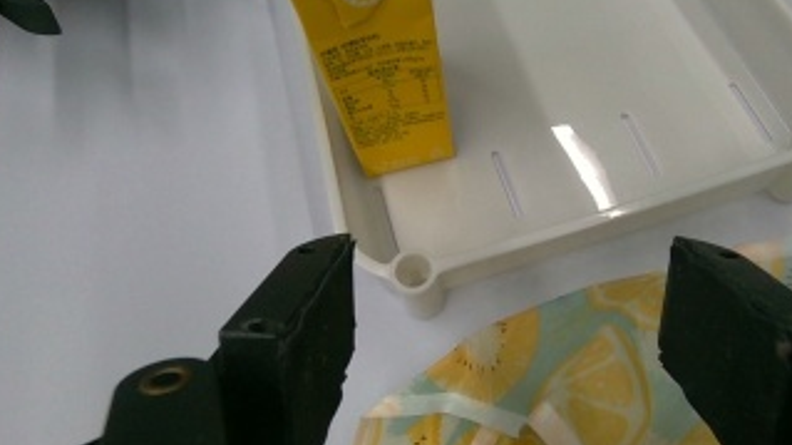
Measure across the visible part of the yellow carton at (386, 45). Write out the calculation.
Physical span ≈ 4.0 cm
Edge pixels: (315, 56), (436, 39)
Span in the image = √((436 - 315)² + (56 - 39)²) = 122 px
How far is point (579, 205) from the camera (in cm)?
23.4
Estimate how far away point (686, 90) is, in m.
0.256
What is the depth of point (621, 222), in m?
0.202
